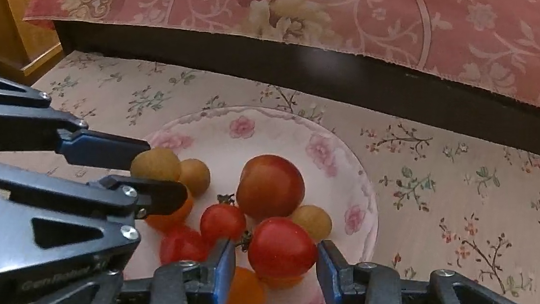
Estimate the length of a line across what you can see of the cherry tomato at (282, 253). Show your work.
Real span ≈ 2.5 cm
Edges: (282, 217), (282, 278)
Apparent span = 278 − 217 = 61 px
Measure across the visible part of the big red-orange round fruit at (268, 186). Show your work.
Real span ≈ 4.3 cm
Edges: (236, 193), (303, 180)
Apparent span = √((303 − 236)² + (193 − 180)²) = 68 px
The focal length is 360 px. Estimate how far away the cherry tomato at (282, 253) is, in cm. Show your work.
Distance = focal length × real span / apparent span = 360 × 2.5 / 61 = 14.8 cm
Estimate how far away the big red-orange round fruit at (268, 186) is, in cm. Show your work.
Distance = focal length × real span / apparent span = 360 × 4.3 / 68 = 22.8 cm
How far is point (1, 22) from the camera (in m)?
0.625
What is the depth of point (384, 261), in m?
0.216
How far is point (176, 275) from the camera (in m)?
0.091
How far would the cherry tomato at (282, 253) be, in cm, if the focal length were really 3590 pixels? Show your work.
Distance = focal length × real span / apparent span = 3590 × 2.5 / 61 = 147.1 cm
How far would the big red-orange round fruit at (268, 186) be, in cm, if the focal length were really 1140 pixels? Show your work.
Distance = focal length × real span / apparent span = 1140 × 4.3 / 68 = 72.1 cm
